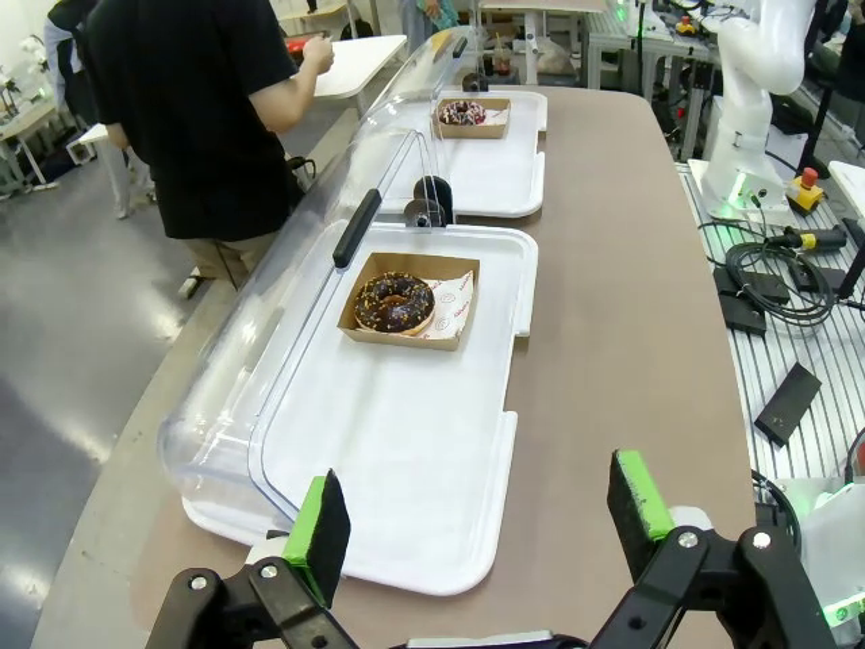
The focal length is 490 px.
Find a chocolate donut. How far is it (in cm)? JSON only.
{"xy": [395, 303], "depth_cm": 56.1}
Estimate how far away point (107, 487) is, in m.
1.379
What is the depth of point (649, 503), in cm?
10.3
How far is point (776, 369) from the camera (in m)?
0.639
